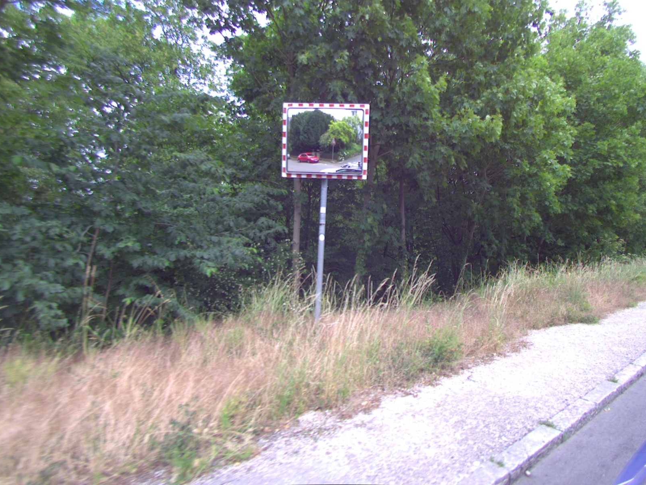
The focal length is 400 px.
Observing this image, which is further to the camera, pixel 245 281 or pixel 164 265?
pixel 245 281

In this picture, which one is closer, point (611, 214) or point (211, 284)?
point (211, 284)

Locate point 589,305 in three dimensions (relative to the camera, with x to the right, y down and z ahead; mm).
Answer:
(5276, 1204, 7736)

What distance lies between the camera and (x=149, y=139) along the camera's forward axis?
17.9 ft

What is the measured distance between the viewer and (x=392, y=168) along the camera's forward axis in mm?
9203

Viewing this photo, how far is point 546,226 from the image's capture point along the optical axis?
48.7ft

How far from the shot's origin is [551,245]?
1504 cm

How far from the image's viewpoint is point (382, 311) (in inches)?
702

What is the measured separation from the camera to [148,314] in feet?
36.9

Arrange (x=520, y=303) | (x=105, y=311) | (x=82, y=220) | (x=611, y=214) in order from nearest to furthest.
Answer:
(x=82, y=220) < (x=105, y=311) < (x=520, y=303) < (x=611, y=214)

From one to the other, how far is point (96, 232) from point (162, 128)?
5.36 ft

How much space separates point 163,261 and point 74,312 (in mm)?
1205

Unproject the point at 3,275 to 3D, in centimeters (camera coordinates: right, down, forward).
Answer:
(-318, 32, 413)

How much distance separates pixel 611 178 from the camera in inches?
637

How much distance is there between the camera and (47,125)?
5767 millimetres

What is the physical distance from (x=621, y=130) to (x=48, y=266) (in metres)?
16.4

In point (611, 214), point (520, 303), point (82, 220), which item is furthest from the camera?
point (611, 214)

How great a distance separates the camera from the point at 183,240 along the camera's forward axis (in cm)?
644

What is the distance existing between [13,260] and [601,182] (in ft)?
61.9

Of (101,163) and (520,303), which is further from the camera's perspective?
(520,303)

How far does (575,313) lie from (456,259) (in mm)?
8811

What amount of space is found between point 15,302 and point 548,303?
8.05m

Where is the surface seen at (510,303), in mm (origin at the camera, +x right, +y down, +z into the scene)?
(3792, 1179, 7938)
